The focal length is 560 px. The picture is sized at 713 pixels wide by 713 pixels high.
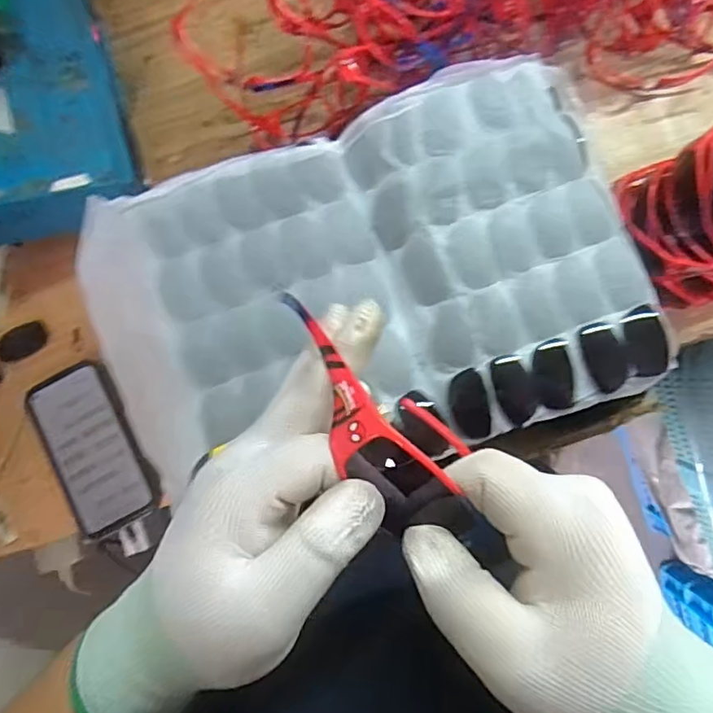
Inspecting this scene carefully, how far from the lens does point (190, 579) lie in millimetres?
214

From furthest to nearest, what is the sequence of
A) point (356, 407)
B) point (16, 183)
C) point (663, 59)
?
1. point (663, 59)
2. point (16, 183)
3. point (356, 407)

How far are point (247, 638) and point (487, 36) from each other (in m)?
0.54

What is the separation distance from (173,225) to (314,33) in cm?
23.0

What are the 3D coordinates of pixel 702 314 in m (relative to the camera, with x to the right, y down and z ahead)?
(0.352, -0.043, 0.550)

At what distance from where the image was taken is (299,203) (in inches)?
18.25

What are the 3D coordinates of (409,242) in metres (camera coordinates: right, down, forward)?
(0.044, -0.094, 0.454)

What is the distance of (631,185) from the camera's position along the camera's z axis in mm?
515

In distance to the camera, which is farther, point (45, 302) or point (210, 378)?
point (45, 302)

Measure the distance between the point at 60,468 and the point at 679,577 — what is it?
4.101 feet

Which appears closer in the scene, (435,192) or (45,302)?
(435,192)

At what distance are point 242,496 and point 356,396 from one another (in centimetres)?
5.7

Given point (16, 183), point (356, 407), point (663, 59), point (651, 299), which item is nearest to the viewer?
point (356, 407)

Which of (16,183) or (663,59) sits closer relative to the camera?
(16,183)

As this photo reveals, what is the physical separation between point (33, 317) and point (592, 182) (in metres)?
0.56

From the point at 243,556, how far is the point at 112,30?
2.017 feet

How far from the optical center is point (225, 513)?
0.22 m

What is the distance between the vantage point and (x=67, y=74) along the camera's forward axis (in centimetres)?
51.5

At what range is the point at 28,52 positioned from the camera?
1.686ft

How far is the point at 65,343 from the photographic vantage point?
0.59 m

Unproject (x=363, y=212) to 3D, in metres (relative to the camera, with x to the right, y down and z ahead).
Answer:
(0.006, -0.123, 0.469)

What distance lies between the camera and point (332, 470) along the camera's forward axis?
21.7 cm

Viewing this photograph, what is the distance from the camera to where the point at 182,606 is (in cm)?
21.3
